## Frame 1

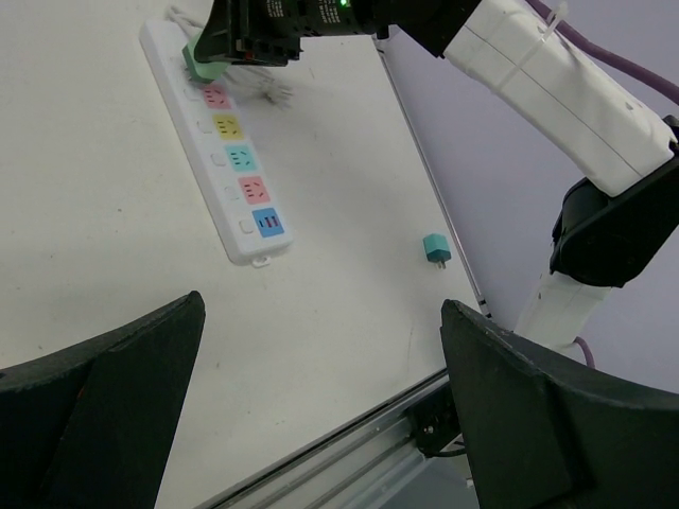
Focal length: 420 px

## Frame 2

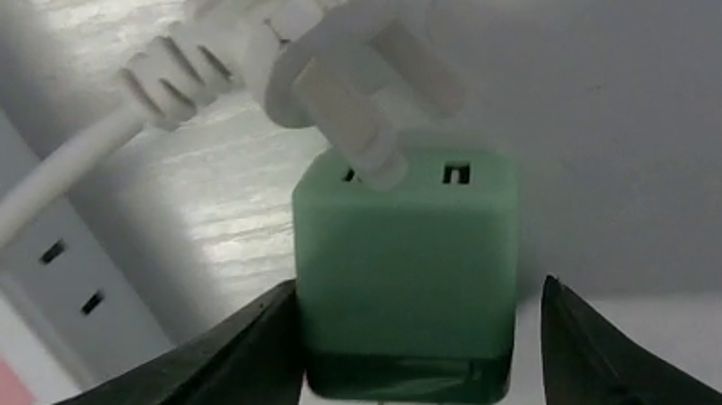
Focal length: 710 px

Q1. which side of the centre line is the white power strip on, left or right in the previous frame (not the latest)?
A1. left

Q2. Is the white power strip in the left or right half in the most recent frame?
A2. left

